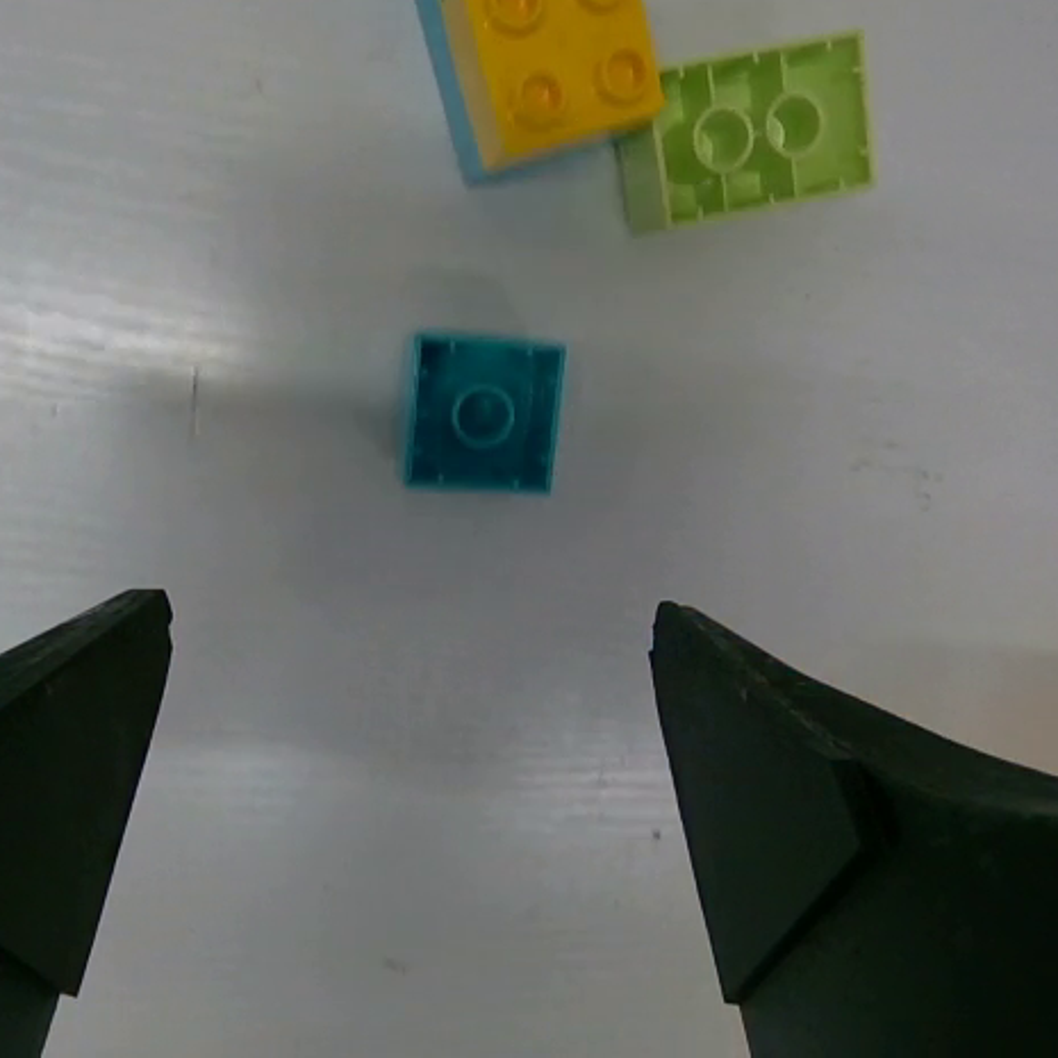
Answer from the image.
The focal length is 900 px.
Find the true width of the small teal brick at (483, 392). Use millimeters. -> 31
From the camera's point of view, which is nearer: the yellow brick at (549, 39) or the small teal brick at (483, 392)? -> yellow brick
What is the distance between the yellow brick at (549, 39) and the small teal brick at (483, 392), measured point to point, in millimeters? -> 66
